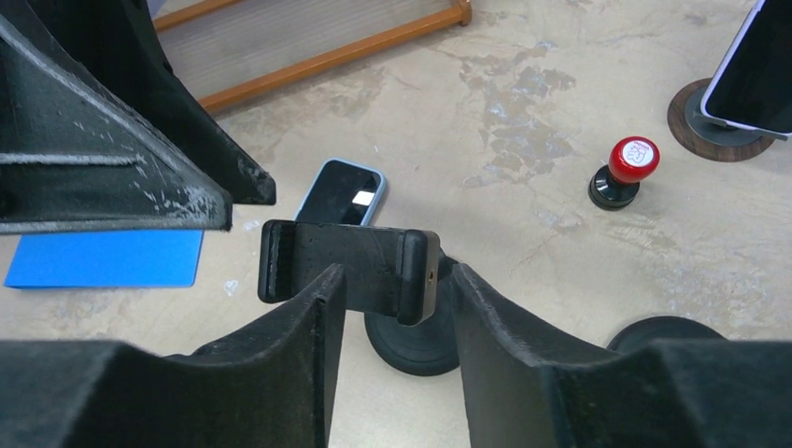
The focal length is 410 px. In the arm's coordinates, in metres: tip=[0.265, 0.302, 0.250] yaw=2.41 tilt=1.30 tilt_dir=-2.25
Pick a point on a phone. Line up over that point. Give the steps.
Phone: at (347, 189)
Going straight down, the gripper lands at: (401, 274)
Gap right in the picture ~ -0.100 m
Gap up in the picture ~ 0.161 m
Picture right, in the arm's axes = (cos(yaw), sin(yaw)) = (cos(2.41), sin(2.41)) = (-0.744, 0.668)
Picture up, in the arm's axes = (-sin(yaw), cos(yaw)) = (-0.668, -0.744)
Move = gap right * picture right + gap up * picture up = -0.100 * (-0.744, 0.668) + 0.161 * (-0.668, -0.744) = (-0.033, -0.187) m
New position = tip + move = (0.265, 0.302) + (-0.033, -0.187) = (0.232, 0.115) m
Distance to move = sqrt((-0.033)**2 + (-0.187)**2) = 0.190 m
Lined up before moving (within 0.02 m)? 0.190 >= 0.02, so no
